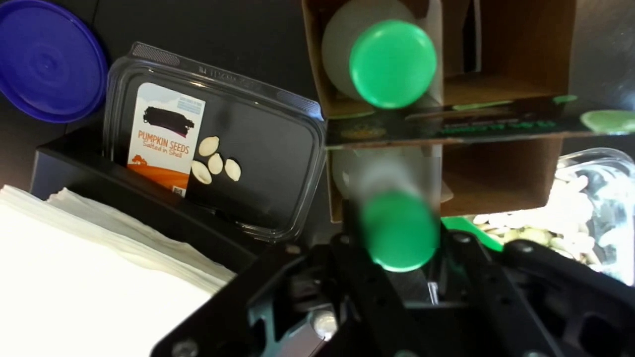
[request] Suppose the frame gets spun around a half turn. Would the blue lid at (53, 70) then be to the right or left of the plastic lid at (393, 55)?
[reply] right
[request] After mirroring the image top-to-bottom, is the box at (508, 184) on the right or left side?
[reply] right
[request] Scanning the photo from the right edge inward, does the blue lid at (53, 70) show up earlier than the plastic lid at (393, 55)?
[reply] no
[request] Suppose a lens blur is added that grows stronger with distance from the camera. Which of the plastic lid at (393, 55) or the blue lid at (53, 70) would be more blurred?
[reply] the blue lid
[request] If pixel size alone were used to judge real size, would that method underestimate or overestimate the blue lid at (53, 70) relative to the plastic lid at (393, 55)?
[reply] underestimate
